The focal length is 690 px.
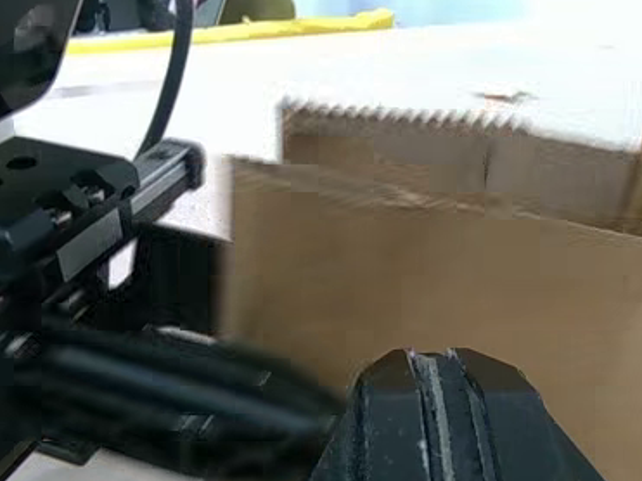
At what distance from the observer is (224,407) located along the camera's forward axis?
0.375 feet

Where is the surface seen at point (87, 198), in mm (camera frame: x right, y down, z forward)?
(-48, -8, 146)

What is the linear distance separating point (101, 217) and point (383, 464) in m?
0.103

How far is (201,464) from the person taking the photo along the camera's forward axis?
0.380 ft

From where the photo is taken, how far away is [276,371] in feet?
0.393

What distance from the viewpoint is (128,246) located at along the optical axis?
0.163m

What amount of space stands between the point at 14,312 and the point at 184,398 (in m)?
0.040

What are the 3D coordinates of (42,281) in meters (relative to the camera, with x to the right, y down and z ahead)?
(-0.053, 0.008, 0.133)

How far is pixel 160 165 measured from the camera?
6.79 inches

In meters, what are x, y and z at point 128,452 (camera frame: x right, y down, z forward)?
(-0.035, 0.038, 0.123)

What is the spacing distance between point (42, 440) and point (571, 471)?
0.341 ft

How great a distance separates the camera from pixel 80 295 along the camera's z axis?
145mm

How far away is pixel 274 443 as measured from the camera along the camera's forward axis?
0.111 metres

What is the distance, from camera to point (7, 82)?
13.2 centimetres

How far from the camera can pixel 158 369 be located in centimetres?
12.1
